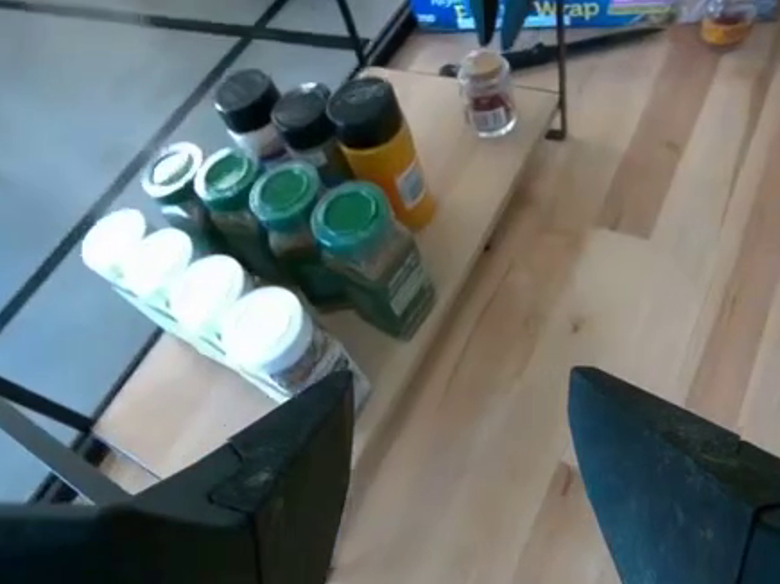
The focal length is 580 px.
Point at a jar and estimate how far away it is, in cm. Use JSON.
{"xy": [368, 244], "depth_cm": 31.1}
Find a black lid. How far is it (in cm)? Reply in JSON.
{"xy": [244, 95], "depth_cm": 39.4}
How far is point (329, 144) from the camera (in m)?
0.39
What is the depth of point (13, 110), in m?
2.52
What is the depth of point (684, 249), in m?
0.42
